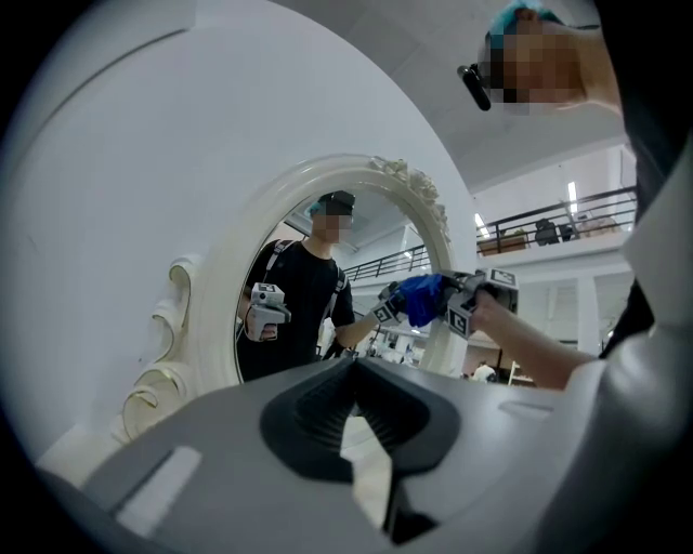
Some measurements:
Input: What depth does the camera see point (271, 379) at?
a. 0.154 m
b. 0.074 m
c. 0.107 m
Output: b.
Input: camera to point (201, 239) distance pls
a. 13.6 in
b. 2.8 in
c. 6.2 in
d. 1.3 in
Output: c.
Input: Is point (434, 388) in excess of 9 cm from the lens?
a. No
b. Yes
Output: a.
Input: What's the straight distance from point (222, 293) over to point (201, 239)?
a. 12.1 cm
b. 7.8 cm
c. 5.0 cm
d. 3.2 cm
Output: b.
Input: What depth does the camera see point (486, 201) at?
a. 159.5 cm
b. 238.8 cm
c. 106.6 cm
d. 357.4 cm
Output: d.
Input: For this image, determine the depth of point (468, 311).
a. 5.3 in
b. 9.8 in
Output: b.
